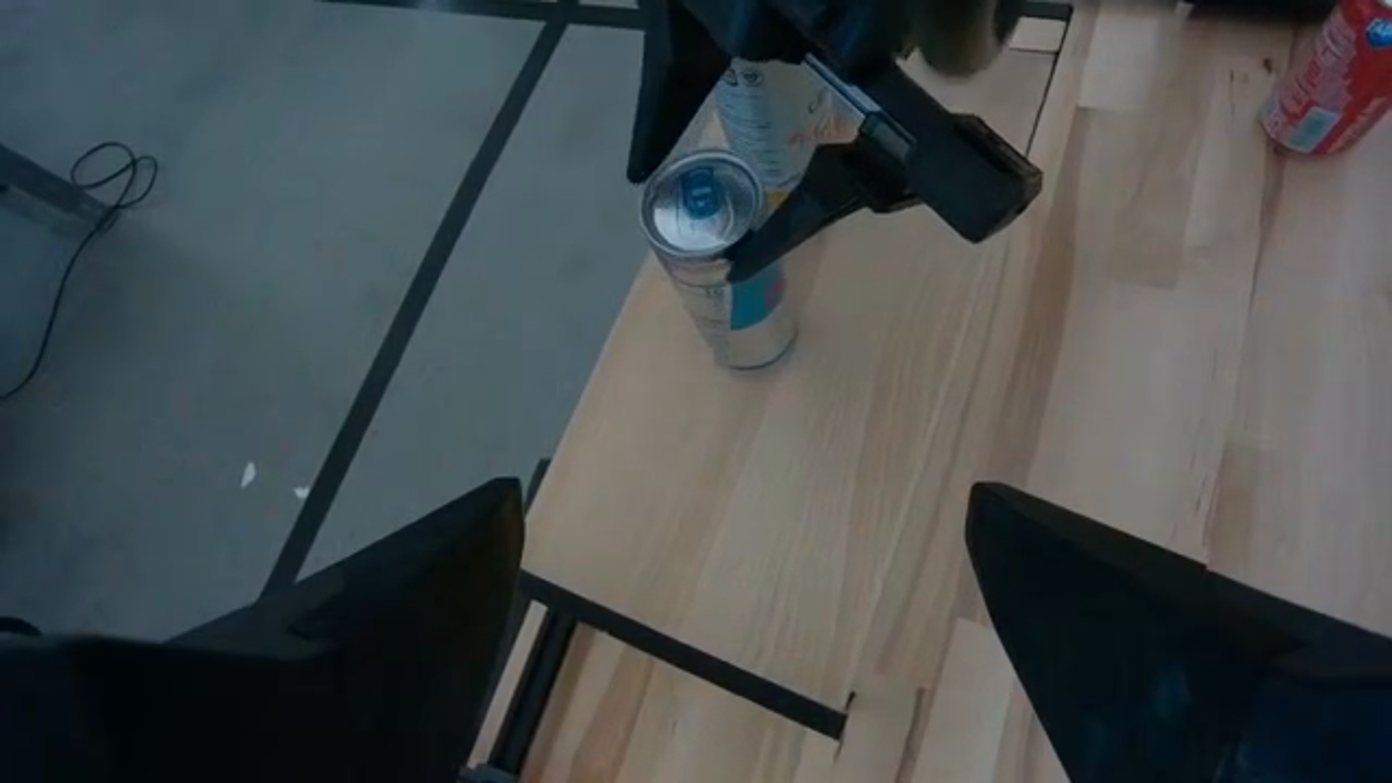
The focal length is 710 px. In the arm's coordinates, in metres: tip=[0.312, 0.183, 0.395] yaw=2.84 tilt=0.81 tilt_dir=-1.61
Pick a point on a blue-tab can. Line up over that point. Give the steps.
Blue-tab can: pixel (703, 194)
Where the gripper would land: (865, 655)
Error right in the image ~ -0.040 m
Error up in the image ~ 0.166 m
Image right, in the arm's axes = (cos(yaw), sin(yaw)) = (cos(2.84), sin(2.84)) = (-0.955, 0.297)
Image up, in the arm's axes = (-sin(yaw), cos(yaw)) = (-0.297, -0.955)
Move = error right * image right + error up * image up = -0.040 * (-0.955, 0.297) + 0.166 * (-0.297, -0.955) = (-0.011, -0.170) m
New position = tip + move = (0.312, 0.183) + (-0.011, -0.170) = (0.301, 0.013) m
Distance to move = sqrt((-0.011)**2 + (-0.170)**2) = 0.170 m
Already lined up (within 0.02 m)? 0.170 >= 0.02, so no
